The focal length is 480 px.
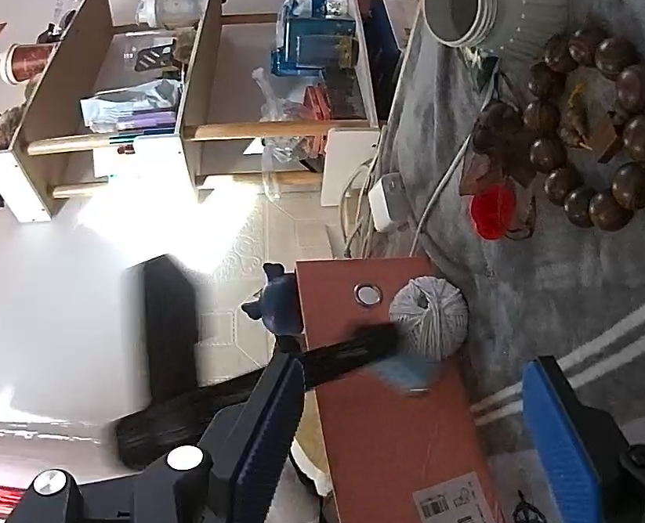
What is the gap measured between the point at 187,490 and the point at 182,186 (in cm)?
75.6

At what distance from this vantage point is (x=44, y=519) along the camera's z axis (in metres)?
0.07

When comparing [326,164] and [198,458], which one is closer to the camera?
[198,458]

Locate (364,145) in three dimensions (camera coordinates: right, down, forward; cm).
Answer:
(6.3, -17.8, 72.3)

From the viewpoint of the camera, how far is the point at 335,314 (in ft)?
1.30

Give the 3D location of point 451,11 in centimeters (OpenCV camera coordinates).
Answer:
(5.8, -12.0, 20.3)

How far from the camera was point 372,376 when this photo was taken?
36.9 centimetres

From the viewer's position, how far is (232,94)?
0.98 meters

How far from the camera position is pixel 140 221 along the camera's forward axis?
83.0 centimetres

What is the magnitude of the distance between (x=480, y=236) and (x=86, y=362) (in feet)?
2.15

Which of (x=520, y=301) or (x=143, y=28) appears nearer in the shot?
(x=520, y=301)

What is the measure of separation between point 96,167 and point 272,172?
31.2 cm

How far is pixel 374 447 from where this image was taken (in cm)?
33.9

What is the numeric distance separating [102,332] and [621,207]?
0.76m

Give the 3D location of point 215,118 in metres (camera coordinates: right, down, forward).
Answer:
(-0.227, -0.287, 0.944)

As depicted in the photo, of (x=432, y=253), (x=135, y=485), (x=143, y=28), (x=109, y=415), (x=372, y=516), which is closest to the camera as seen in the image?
(x=135, y=485)

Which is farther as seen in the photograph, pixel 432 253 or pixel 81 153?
pixel 81 153

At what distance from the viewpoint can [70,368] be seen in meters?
0.70

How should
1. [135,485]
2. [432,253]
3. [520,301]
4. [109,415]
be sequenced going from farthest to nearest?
1. [109,415]
2. [432,253]
3. [520,301]
4. [135,485]

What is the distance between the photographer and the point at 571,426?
0.272 feet

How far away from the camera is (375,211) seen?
53.0 cm

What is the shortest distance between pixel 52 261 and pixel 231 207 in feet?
1.16

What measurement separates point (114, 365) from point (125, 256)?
192 millimetres
